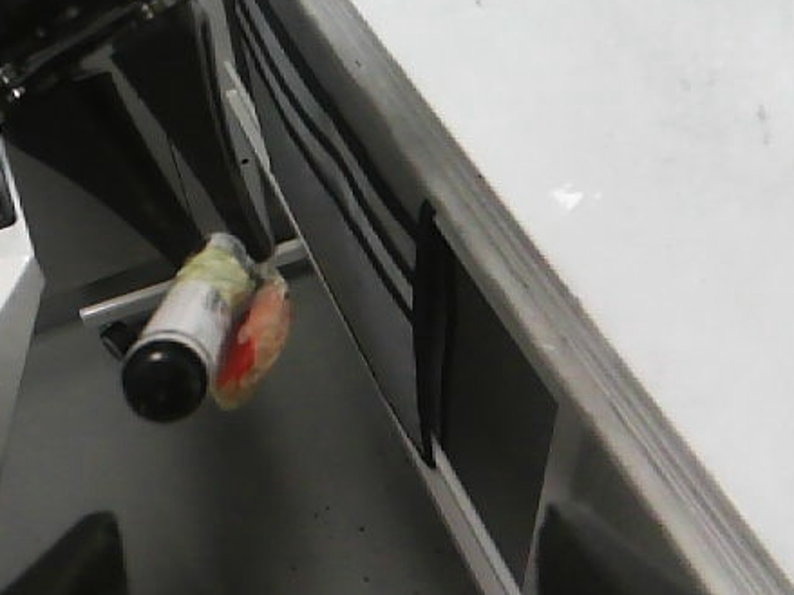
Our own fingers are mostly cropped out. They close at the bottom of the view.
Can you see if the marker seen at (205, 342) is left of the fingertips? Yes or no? Yes.
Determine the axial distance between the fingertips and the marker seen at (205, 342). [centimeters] About 6 cm.
